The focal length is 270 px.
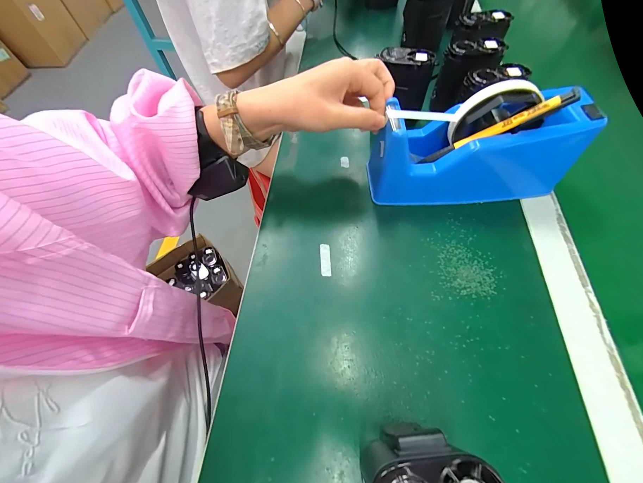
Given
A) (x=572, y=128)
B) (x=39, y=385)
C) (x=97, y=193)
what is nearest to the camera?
(x=39, y=385)

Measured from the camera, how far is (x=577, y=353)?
234 millimetres

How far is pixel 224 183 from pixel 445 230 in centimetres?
24.3

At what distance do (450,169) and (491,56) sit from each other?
7.03 inches

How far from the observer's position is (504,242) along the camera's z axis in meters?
0.290

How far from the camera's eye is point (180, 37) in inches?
20.88

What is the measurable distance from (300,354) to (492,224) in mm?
249

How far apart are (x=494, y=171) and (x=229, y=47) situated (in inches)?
16.75

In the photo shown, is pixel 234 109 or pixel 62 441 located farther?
pixel 234 109

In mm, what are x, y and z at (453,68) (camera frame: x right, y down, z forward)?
(170, -223, 350)

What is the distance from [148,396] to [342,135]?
13.92 inches

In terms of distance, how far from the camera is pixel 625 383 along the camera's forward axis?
0.224 m

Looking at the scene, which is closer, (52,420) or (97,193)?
(52,420)

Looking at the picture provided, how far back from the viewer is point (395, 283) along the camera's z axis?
0.274 m

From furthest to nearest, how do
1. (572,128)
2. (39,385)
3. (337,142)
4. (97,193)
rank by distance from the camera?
(337,142) > (572,128) > (97,193) > (39,385)

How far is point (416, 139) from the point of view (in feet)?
1.013

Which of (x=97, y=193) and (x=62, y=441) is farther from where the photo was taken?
(x=97, y=193)

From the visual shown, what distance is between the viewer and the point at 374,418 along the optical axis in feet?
0.718

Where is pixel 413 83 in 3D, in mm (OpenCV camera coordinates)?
(114, -195, 336)

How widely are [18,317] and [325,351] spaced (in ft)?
0.673

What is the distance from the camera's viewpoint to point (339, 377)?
23.8 cm

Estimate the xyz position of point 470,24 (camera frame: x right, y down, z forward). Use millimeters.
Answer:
(202, -294, 370)

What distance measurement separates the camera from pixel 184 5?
1.618 feet
